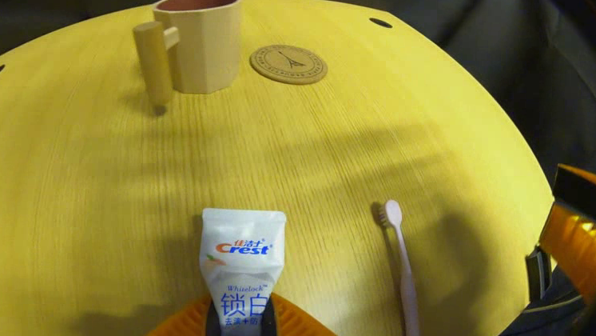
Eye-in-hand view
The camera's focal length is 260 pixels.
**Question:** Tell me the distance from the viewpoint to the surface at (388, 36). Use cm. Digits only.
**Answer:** 43.8

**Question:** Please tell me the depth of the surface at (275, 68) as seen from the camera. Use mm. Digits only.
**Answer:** 278

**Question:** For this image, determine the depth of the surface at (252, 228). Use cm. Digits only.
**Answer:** 13.2

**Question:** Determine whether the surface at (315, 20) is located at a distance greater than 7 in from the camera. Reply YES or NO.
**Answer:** YES.

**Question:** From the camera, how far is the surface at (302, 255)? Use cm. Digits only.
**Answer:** 17.1

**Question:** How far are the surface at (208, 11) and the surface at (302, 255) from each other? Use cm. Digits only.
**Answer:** 22.6

